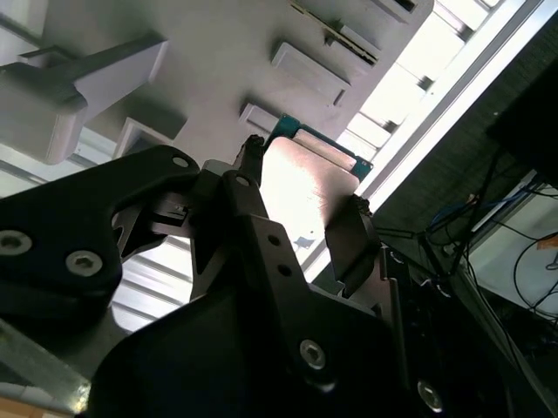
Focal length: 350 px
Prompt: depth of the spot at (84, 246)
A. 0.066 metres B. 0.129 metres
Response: A. 0.066 metres

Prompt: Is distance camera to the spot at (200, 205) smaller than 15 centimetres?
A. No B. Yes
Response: B. Yes

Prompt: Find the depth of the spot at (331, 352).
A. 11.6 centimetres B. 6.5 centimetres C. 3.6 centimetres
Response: B. 6.5 centimetres

